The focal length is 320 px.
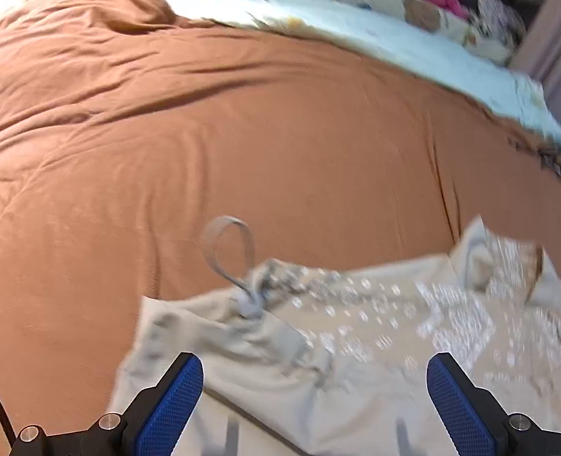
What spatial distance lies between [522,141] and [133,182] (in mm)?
833

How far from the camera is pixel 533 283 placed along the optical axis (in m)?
0.272

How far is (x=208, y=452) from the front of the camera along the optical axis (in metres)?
0.140

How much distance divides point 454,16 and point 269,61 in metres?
1.226

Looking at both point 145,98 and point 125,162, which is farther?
point 145,98

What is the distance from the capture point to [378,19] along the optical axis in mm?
871

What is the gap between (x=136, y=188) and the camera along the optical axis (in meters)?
0.270

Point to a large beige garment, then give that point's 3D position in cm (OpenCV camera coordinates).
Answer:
(361,374), at (5.0, 9.2, 18.0)

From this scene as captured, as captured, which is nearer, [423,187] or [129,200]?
[129,200]

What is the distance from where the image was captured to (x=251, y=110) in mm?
395

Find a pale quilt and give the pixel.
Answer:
(361, 29)

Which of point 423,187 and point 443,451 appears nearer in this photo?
point 443,451

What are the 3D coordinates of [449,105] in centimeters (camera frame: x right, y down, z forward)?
(36.3, -28.3, 59.2)

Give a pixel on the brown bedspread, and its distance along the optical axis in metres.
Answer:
(154, 142), 0.319 metres

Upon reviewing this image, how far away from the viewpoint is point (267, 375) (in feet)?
0.554

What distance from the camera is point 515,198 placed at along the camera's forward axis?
41.3 centimetres

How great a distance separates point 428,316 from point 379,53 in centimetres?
66.2

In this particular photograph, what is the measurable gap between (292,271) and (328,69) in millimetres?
479

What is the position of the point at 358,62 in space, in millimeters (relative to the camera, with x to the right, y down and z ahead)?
(161, -373, 621)

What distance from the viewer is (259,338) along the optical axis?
0.580 feet
